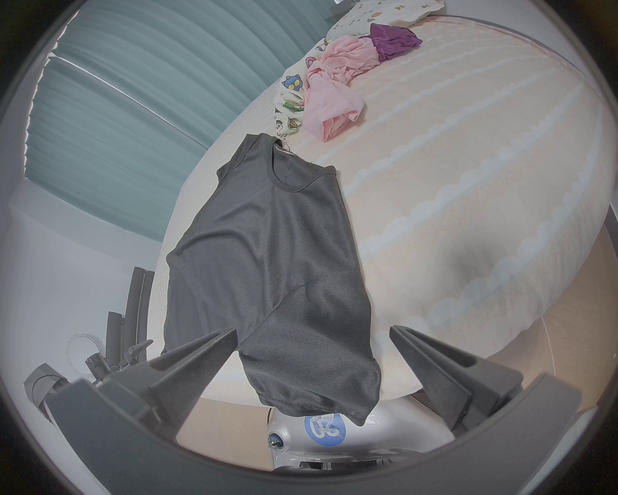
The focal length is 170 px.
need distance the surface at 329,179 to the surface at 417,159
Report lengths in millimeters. 101 mm
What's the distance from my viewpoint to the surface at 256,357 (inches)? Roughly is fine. 6 in
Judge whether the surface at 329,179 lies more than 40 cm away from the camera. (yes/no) No
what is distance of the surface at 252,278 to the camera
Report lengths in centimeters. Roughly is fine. 21 cm
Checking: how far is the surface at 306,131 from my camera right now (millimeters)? 278 mm
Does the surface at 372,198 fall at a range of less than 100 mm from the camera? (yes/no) No
